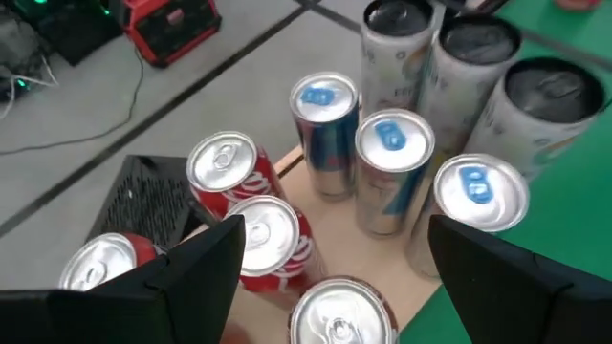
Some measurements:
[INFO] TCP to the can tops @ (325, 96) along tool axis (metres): 0.142
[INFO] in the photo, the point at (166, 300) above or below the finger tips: below
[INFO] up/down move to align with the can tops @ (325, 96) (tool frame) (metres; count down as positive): -0.032
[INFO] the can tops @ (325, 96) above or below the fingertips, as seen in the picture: above
